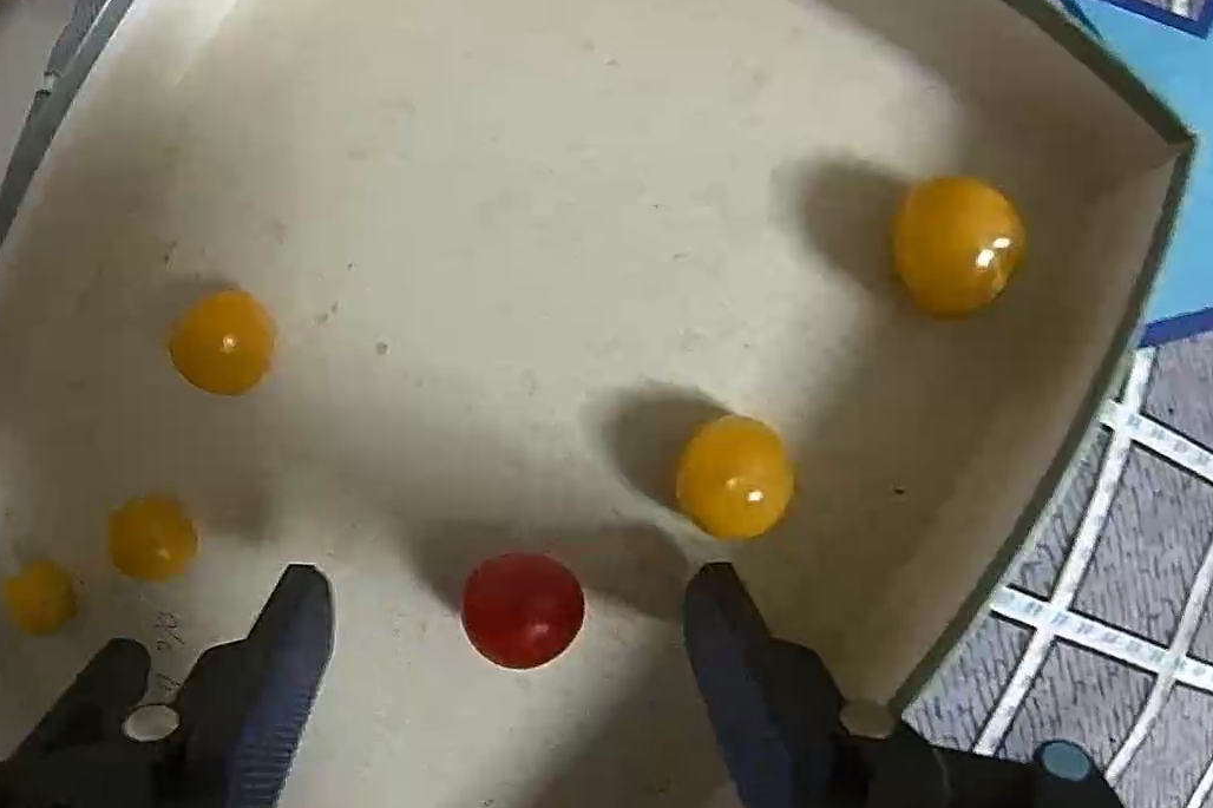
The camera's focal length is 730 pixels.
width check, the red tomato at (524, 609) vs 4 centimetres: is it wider no
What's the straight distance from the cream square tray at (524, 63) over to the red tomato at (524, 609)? 10.9 centimetres
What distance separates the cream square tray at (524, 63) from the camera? 14.2 centimetres
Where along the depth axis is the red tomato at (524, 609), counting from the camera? 12.1 centimetres
